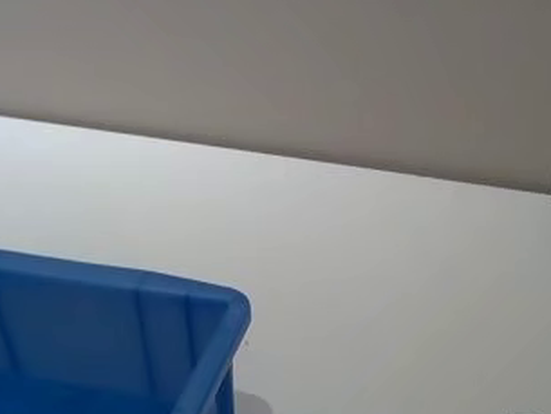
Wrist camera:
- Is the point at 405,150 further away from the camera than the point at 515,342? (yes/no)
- Yes
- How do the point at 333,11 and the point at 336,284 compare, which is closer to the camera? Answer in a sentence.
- Of the point at 333,11 and the point at 336,284, the shallower in depth is the point at 336,284.
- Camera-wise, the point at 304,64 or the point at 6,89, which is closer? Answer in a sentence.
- Between the point at 304,64 and the point at 6,89, the lens is nearest to the point at 304,64.
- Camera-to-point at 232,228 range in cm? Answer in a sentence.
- Relative to the camera, the point at 232,228 sits at a depth of 48.2 cm.
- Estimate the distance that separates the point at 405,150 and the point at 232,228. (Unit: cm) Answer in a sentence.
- The actual distance between the point at 405,150 and the point at 232,228 is close to 15.5 cm.
